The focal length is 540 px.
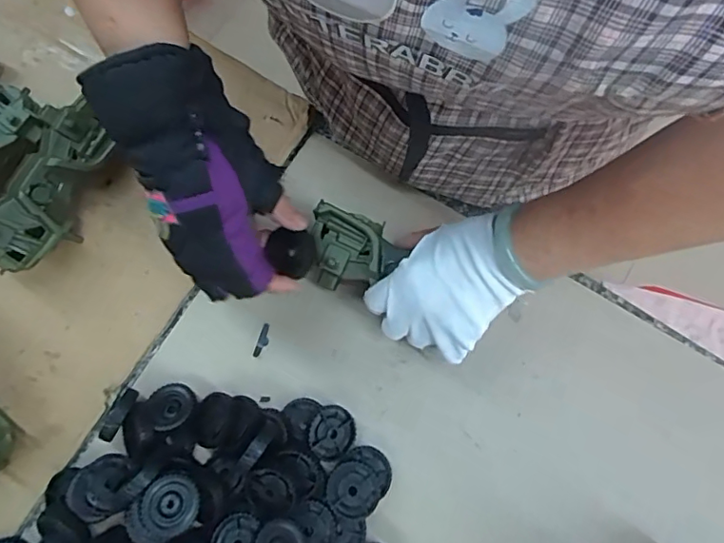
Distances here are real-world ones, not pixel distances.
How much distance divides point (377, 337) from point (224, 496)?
180mm

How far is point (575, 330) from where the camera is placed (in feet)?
1.683

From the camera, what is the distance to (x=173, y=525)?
0.445 meters

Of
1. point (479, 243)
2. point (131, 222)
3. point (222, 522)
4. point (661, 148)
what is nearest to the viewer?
point (661, 148)

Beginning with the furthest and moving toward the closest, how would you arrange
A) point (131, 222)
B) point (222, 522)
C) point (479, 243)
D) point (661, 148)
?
point (131, 222) → point (222, 522) → point (479, 243) → point (661, 148)

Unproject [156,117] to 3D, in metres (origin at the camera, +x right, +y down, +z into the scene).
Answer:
(-0.132, -0.100, 0.333)

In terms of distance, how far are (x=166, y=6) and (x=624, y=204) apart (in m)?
0.315

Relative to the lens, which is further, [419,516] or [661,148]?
[419,516]

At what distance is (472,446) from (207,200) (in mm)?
318

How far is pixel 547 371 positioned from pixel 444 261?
16.9cm

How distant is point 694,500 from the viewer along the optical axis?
1.624ft

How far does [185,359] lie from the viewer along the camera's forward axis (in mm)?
520

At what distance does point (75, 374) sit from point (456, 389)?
351 millimetres

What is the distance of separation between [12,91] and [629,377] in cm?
64.2

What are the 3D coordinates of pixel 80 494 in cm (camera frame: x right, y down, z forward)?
(-23.2, 17.9, 47.2)

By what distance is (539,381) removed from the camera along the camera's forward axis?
1.663 feet

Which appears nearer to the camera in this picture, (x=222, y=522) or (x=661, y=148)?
(x=661, y=148)

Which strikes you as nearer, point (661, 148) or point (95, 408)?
point (661, 148)

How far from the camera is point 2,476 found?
0.499 meters

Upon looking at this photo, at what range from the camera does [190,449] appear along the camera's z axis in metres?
0.509

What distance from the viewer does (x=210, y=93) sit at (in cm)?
34.9

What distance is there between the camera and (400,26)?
0.196 m

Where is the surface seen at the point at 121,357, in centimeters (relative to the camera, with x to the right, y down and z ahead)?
(-22.4, 7.6, 51.4)
